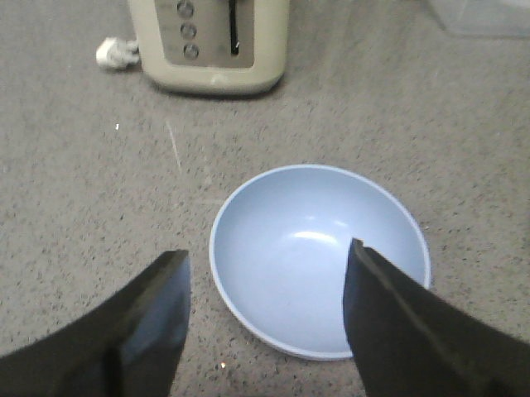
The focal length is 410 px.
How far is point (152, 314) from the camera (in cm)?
8.6
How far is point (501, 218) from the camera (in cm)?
33.8
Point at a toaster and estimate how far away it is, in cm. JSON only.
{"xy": [201, 45], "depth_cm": 37.0}
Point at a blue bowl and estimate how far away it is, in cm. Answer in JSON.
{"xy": [284, 229], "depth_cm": 30.6}
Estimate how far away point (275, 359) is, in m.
0.261
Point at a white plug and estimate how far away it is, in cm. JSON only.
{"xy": [117, 54], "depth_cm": 43.3}
